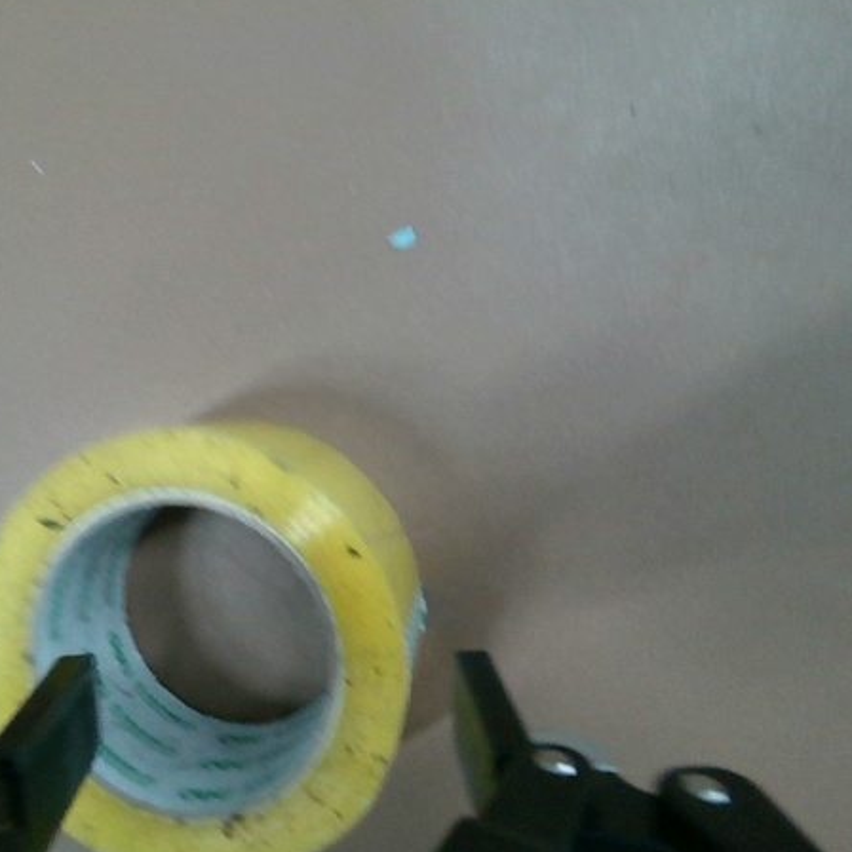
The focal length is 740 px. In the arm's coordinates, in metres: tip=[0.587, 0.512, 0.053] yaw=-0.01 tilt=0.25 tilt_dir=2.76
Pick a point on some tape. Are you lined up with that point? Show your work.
Tape: pixel (193, 784)
Spot straight below the gripper: (329, 603)
Offset right in the image ≈ -0.028 m
Offset up in the image ≈ -0.037 m
Image right, in the arm's axes = (cos(yaw), sin(yaw)) = (cos(-0.01), sin(-0.01)) = (1.000, -0.010)
Image up, in the arm's axes = (-sin(yaw), cos(yaw)) = (0.010, 1.000)
Move = offset right × image right + offset up × image up = -0.028 × (1.000, -0.010) + (-0.037) × (0.010, 1.000) = (-0.028, -0.037) m
Goal = tip + move = (0.587, 0.512) + (-0.028, -0.037) = (0.559, 0.475) m
Distance to move = √((-0.028)² + (-0.037)²) = 0.046 m
Lined up (within 0.02 m)? 0.046 ≥ 0.02, so no
